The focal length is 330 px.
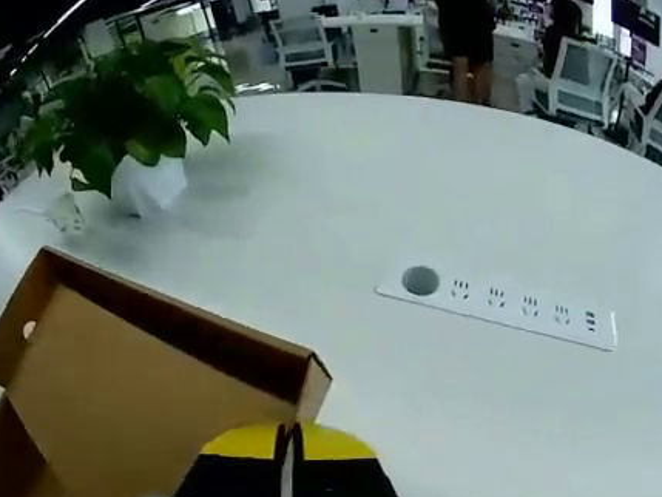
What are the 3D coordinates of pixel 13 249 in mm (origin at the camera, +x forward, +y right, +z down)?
(540, -809, -16)

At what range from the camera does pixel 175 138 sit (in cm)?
42.9

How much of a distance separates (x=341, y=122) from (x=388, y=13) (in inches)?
185.53

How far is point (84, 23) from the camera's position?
351.3cm

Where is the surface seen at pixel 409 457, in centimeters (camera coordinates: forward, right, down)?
(22.0, 7.0, 16.6)

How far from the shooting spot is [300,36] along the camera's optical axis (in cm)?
254.7

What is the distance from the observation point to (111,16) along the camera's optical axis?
371.9 cm

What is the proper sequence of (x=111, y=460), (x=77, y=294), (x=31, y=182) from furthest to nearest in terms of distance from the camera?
(x=31, y=182) → (x=77, y=294) → (x=111, y=460)

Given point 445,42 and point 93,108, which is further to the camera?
point 445,42

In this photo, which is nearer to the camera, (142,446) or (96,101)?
(142,446)

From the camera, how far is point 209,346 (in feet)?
0.549

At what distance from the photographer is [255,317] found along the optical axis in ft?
1.106

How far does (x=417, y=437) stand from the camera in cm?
23.2

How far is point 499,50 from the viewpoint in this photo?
204.0cm

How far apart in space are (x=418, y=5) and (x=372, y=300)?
5.482m

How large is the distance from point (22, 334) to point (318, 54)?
3063 millimetres

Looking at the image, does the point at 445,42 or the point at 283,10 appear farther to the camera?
the point at 283,10

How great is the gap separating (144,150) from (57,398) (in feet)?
1.074

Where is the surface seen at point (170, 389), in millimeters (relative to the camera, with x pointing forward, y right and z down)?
(159, -91, 82)

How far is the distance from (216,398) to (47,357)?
184 millimetres

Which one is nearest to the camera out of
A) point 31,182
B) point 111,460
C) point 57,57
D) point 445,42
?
point 111,460

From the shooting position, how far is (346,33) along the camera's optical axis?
272.2 centimetres

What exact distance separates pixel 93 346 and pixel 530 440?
14.47 inches
